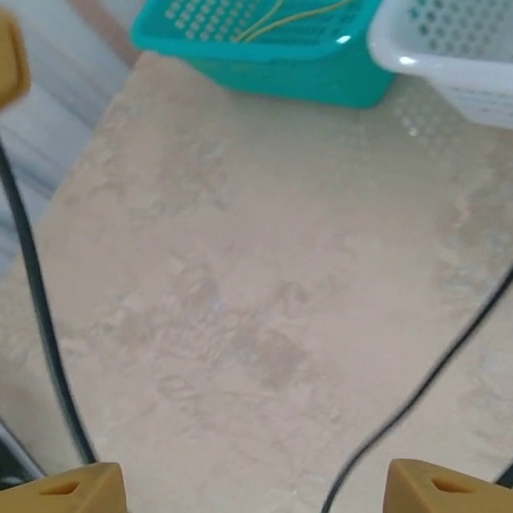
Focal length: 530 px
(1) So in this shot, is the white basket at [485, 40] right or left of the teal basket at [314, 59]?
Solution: right
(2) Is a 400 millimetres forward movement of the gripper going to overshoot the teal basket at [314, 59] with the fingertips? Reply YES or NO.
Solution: YES
